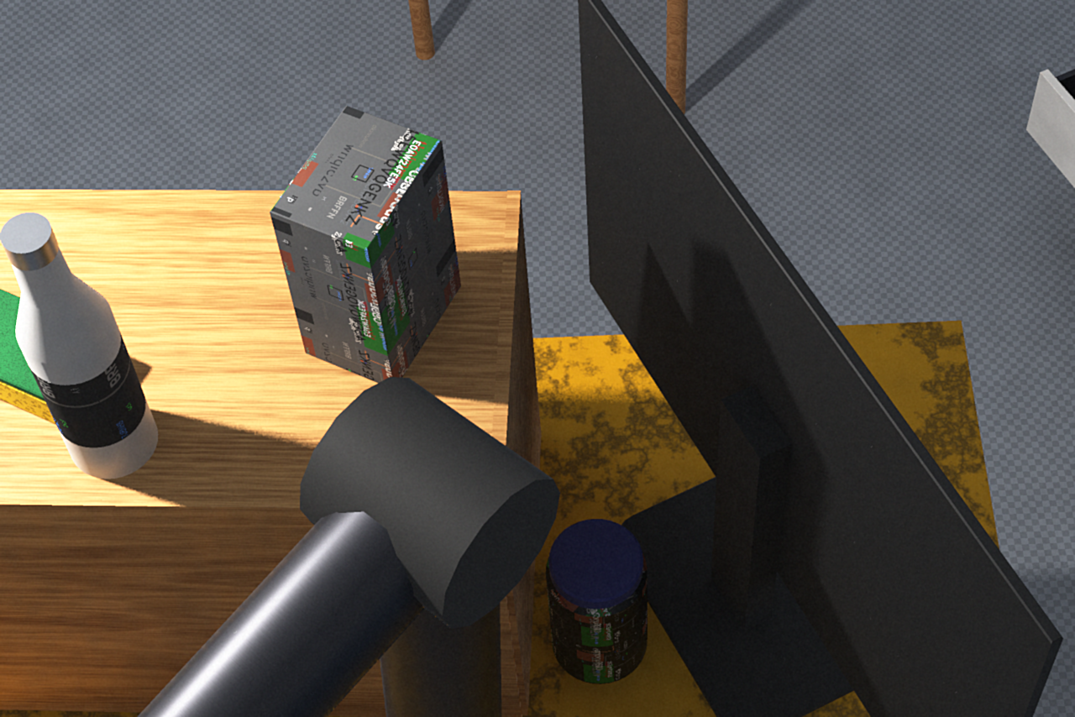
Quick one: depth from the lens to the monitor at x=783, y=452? 4.6 feet.
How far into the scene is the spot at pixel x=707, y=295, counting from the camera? 4.7 feet.
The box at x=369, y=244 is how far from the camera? 4.0 feet.
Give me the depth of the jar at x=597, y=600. 4.9 feet.
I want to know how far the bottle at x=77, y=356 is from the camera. 4.0 feet.
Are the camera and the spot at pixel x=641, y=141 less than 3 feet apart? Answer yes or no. No.
